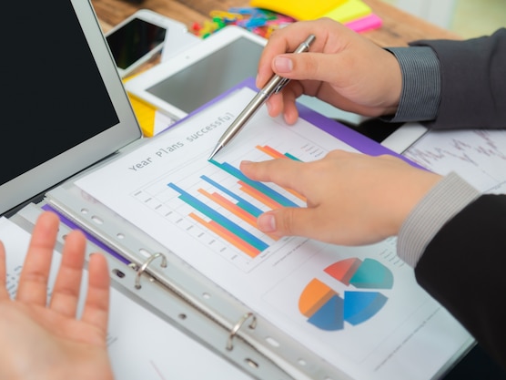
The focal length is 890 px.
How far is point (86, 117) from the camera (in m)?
0.869
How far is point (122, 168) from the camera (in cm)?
86.8
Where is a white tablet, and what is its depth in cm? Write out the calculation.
Location: (199, 71)
Opposite edges: (141, 98), (265, 40)
Size in pixels = √((265 - 141)² + (98 - 40)²) = 137 px
True size ≈ 16.0 cm
Depth = focal length × true size / size in pixels = 890 × 16.0 / 137 = 103.9 cm
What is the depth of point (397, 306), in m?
0.781
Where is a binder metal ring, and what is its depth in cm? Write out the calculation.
Location: (238, 327)
Opposite edges: (225, 347), (252, 313)
Size in pixels = √((252 - 225)² + (347 - 313)²) = 43 px
True size ≈ 3.6 cm
Depth = focal length × true size / size in pixels = 890 × 3.6 / 43 = 74.5 cm
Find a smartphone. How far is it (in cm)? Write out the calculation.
Location: (140, 39)
Opposite edges: (114, 57), (170, 18)
Size in pixels = √((170 - 114)² + (57 - 18)²) = 68 px
True size ≈ 8.6 cm
Depth = focal length × true size / size in pixels = 890 × 8.6 / 68 = 112.6 cm
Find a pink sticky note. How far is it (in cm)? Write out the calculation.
Location: (365, 23)
Opposite edges: (346, 25), (381, 21)
Size in pixels = √((381 - 346)² + (25 - 21)²) = 35 px
True size ≈ 4.6 cm
Depth = focal length × true size / size in pixels = 890 × 4.6 / 35 = 117.0 cm
